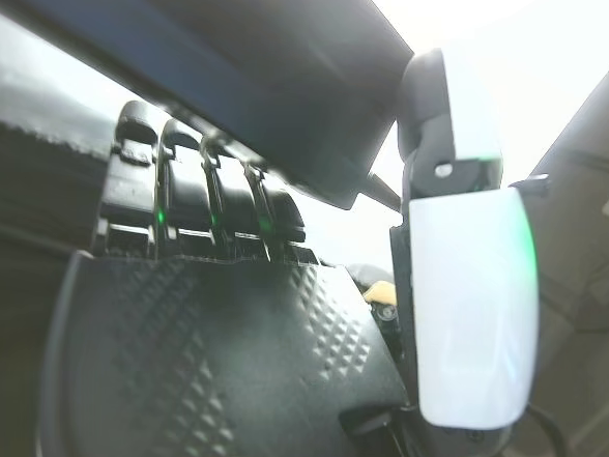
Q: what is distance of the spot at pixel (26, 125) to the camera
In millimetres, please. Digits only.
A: 362
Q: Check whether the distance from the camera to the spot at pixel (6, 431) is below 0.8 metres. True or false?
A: True
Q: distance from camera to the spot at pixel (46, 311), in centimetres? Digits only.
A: 50.4
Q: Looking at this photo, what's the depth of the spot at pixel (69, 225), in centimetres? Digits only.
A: 55.5
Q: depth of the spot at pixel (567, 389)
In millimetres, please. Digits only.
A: 1739
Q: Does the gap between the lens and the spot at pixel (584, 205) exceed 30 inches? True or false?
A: True
